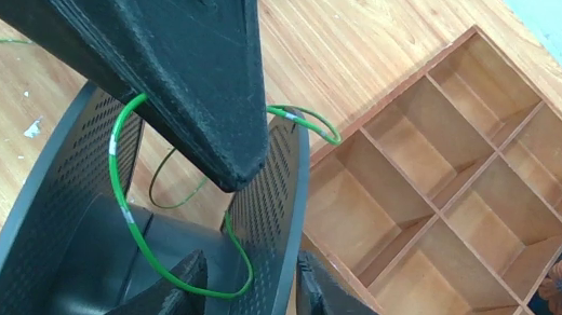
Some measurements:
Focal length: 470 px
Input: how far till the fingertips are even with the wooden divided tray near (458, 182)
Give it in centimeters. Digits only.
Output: 16.6
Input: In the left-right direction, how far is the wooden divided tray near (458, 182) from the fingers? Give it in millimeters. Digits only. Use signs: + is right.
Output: +152
